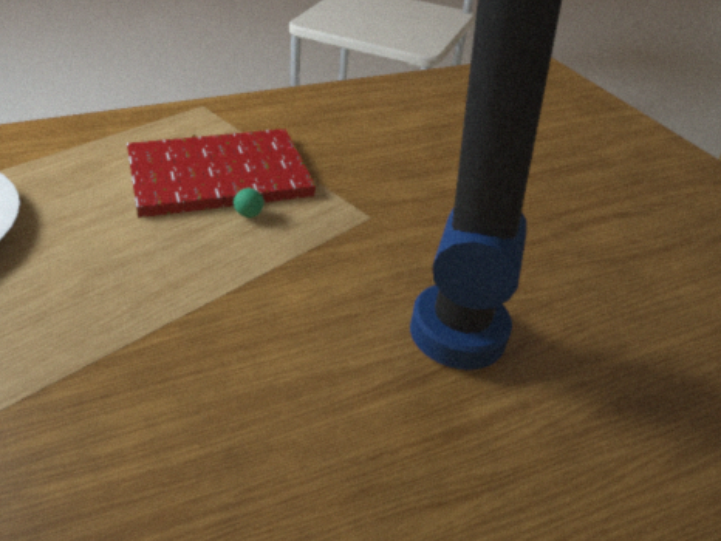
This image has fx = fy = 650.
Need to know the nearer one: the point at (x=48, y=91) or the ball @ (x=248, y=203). ball @ (x=248, y=203)
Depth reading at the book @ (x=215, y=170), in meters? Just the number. 0.892
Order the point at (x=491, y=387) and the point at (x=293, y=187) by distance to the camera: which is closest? point at (x=491, y=387)
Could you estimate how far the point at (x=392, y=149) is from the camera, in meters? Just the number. 1.018
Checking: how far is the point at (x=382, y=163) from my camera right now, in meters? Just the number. 0.984
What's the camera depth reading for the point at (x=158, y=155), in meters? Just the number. 0.907
